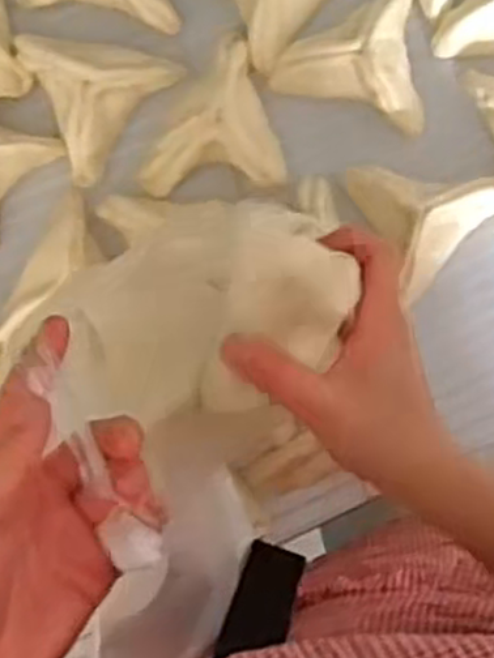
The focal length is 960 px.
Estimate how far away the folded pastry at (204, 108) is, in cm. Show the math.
Edges: (242, 38), (149, 196)
Actual size: about 12.6 cm
Apparent size = sqrt((242 - 149)^2 + (196 - 38)^2) = 183 px
Depth = focal length * actual size / apparent size = 960 * 12.6 / 183 = 66.1 cm
